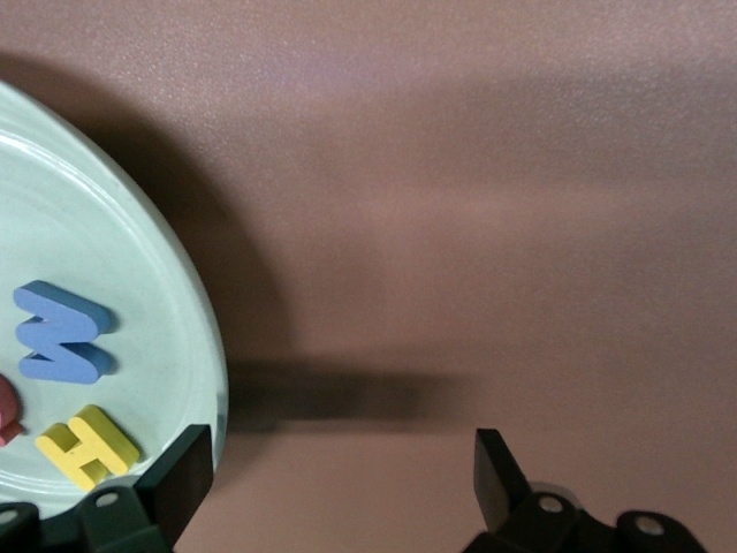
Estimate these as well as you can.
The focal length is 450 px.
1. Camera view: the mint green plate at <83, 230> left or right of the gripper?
left
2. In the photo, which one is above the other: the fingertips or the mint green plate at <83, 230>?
the mint green plate at <83, 230>
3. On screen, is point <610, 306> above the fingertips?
yes
